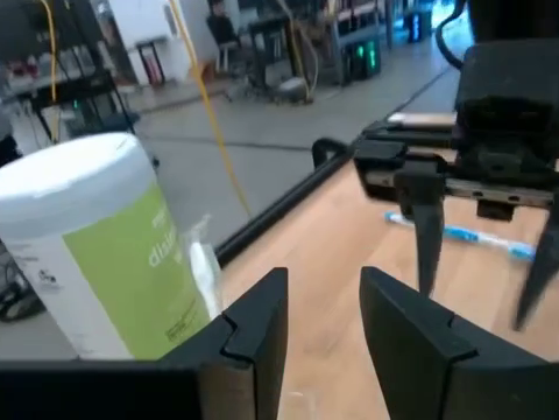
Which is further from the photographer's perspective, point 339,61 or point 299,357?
point 339,61

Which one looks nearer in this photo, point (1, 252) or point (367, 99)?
point (1, 252)

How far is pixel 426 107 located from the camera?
10.942ft

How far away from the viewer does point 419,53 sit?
5252 millimetres

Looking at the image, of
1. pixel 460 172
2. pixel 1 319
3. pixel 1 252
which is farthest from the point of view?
pixel 1 252

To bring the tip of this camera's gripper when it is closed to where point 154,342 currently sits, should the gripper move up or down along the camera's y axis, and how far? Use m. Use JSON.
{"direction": "down", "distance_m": 0.079}

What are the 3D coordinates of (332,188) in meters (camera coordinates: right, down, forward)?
(0.085, -0.034, 0.603)

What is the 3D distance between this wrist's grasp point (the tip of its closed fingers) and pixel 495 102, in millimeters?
146

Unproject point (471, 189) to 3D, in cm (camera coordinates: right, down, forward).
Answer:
(11.7, -1.2, 22.7)

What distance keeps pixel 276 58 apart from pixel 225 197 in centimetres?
291.0

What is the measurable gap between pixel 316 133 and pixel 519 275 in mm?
3179

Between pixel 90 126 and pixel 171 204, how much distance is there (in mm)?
1080

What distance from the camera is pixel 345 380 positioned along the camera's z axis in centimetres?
30.5

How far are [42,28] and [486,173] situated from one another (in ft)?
8.902

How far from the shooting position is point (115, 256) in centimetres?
24.6

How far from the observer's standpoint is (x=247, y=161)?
10.503ft

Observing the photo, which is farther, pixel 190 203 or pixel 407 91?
pixel 407 91

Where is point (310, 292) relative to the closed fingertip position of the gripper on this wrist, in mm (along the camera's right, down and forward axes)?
(21, 68, 297)

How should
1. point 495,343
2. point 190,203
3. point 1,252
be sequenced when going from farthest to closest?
1. point 190,203
2. point 1,252
3. point 495,343

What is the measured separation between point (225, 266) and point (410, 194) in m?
0.302

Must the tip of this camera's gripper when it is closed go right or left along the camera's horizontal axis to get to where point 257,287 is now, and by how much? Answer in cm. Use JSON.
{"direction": "left", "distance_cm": 1.7}

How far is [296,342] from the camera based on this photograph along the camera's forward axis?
0.351 m

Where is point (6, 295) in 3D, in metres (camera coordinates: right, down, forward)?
(-1.528, 0.479, 2.117)

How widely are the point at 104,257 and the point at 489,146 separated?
0.245 meters

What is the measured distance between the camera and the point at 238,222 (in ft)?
7.682

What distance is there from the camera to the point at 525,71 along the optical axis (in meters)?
0.179

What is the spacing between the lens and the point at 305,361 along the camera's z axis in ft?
1.084
